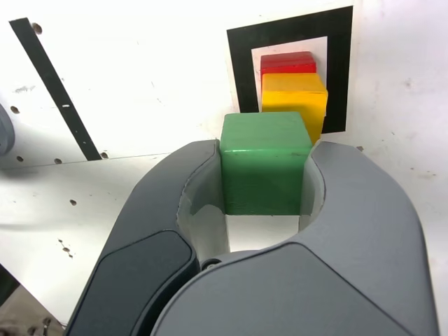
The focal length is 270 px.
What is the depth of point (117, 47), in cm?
24.2
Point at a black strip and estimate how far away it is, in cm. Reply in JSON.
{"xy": [21, 26], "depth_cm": 24.2}
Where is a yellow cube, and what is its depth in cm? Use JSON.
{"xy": [301, 92], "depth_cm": 16.5}
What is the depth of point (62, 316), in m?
0.587
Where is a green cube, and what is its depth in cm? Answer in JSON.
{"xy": [264, 147], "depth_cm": 11.1}
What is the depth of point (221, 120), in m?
0.272
